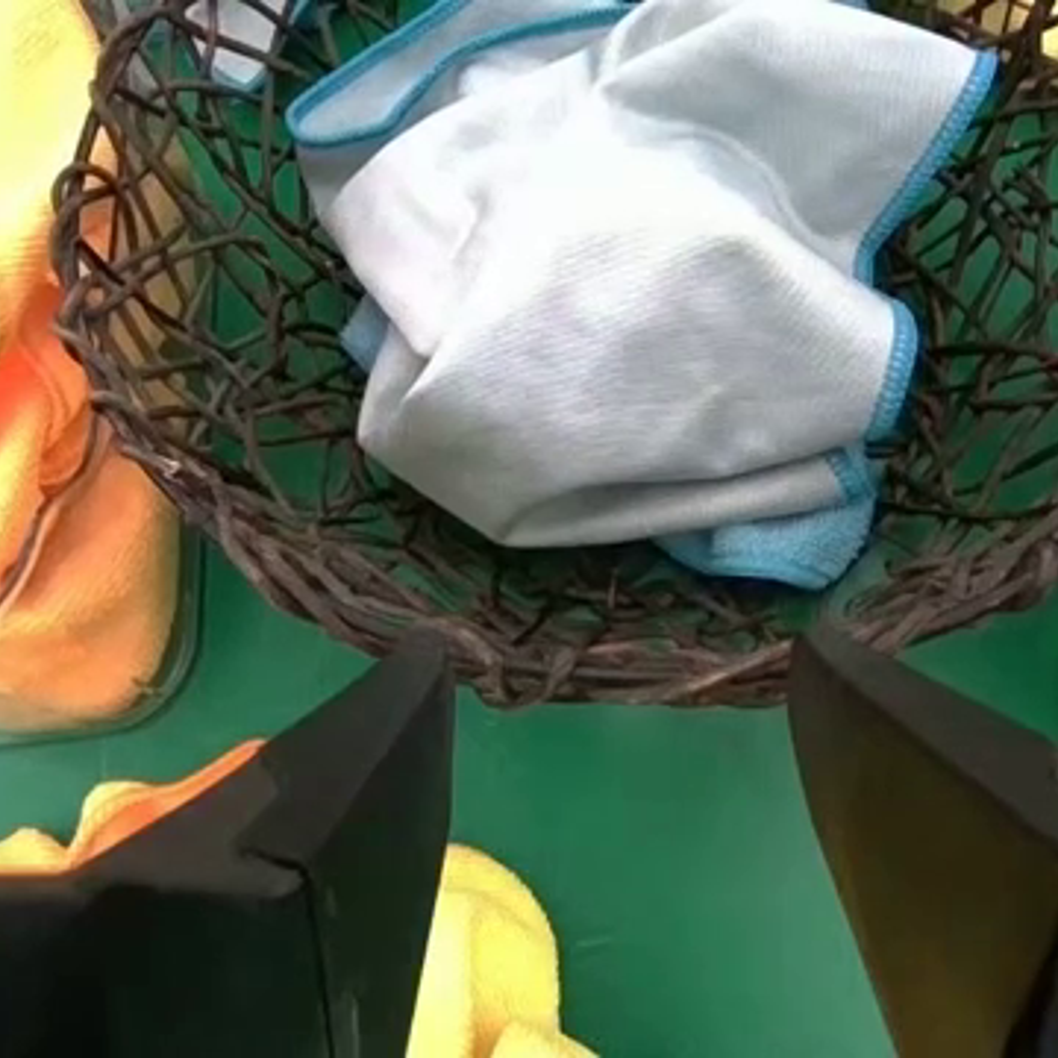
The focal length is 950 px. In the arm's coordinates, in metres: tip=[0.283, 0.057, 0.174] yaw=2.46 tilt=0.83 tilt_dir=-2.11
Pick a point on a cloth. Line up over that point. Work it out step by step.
Cloth: pixel (603, 233)
Going straight down, the gripper lands at: (660, 876)
Error right in the image: about -0.003 m
Error up in the image: about 0.146 m
Image right, in the arm's axes = (cos(yaw), sin(yaw)) = (cos(2.46), sin(2.46)) = (-0.777, 0.630)
Image up, in the arm's axes = (-sin(yaw), cos(yaw)) = (-0.630, -0.777)
Move = error right * image right + error up * image up = -0.003 * (-0.777, 0.630) + 0.146 * (-0.630, -0.777) = (-0.090, -0.115) m
New position = tip + move = (0.283, 0.057) + (-0.090, -0.115) = (0.193, -0.058) m
Distance to move = sqrt((-0.090)^2 + (-0.115)^2) = 0.146 m
Lined up to begin with (within 0.02 m)? 0.146 >= 0.02, so no
